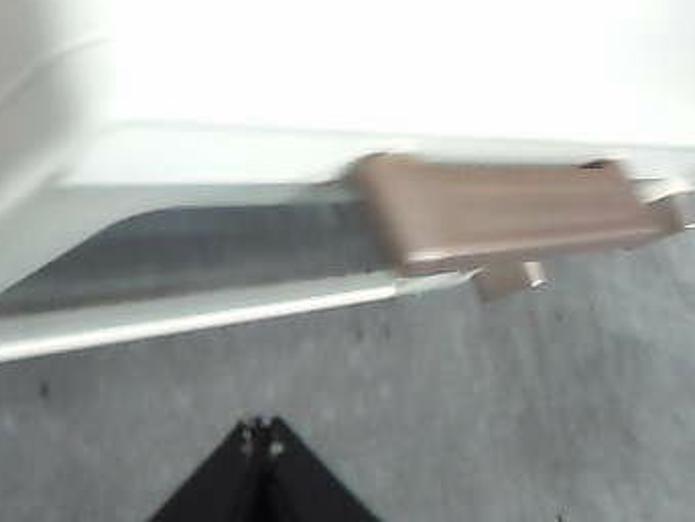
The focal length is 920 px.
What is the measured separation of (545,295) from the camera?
25.64 inches

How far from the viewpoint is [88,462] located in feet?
1.107

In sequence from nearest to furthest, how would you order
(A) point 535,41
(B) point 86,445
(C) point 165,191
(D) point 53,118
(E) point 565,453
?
(D) point 53,118 → (C) point 165,191 → (A) point 535,41 → (B) point 86,445 → (E) point 565,453

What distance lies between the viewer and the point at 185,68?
14.5cm

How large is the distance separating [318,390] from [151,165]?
11.74 inches

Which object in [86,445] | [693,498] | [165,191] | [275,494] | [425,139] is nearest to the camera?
[275,494]

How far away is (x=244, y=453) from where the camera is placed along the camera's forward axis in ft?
0.377

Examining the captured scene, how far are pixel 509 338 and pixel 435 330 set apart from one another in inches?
2.97

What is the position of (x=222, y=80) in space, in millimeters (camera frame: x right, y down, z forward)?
(-21, -30, 151)

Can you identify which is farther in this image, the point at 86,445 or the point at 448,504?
the point at 448,504

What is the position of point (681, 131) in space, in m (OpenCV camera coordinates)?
(0.109, -0.043, 0.316)

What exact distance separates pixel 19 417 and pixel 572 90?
215 mm

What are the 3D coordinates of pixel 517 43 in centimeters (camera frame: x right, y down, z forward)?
(4.3, -5.6, 24.2)

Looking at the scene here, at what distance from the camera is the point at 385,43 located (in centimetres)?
19.3

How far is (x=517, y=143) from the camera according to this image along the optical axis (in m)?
0.234

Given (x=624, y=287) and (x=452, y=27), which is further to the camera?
(x=624, y=287)

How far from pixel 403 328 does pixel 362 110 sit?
34.3 cm

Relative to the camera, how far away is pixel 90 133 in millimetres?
139

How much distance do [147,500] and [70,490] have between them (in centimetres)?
3.4

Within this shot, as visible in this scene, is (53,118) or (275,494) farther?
(53,118)

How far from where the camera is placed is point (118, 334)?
12.88 inches

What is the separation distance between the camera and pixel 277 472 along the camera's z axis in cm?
10.9

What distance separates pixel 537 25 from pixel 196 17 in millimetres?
132
